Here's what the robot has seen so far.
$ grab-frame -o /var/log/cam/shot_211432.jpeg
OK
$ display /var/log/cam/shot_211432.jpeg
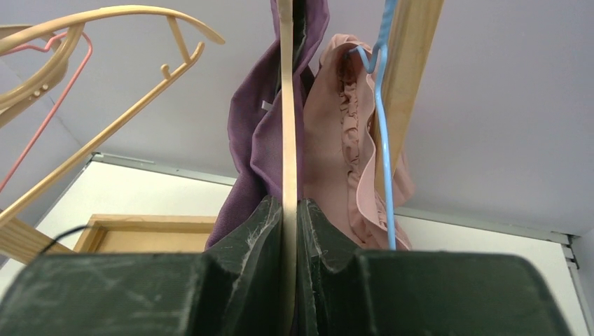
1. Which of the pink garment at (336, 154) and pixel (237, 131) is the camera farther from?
pink garment at (336, 154)
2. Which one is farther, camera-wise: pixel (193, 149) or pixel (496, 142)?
pixel (193, 149)
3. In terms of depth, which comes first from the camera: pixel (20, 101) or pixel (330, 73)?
pixel (20, 101)
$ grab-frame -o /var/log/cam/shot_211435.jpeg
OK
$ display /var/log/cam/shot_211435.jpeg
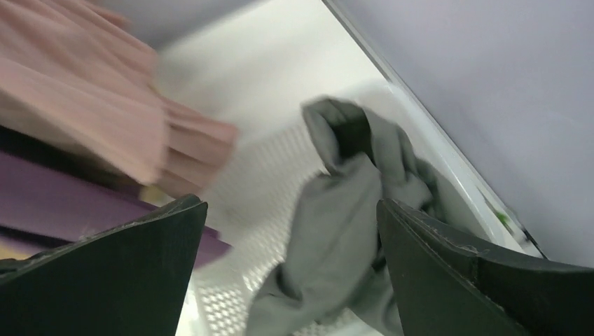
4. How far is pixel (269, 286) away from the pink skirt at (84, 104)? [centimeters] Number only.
26.0
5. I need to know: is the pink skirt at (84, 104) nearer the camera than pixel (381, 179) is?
yes
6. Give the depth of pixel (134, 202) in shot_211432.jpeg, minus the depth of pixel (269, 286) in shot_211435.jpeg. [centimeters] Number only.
36.7
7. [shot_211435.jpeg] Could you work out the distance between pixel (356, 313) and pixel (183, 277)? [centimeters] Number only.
24.2
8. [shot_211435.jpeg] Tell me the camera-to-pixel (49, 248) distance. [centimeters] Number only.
22.9
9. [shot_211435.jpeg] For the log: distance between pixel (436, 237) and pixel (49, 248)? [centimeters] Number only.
27.3
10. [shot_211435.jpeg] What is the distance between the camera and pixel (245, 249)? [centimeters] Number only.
45.6
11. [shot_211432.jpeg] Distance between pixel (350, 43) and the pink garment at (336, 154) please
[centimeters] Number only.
10.5
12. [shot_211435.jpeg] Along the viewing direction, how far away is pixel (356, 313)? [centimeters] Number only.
31.0
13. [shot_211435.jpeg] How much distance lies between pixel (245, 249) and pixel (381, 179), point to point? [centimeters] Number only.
23.9
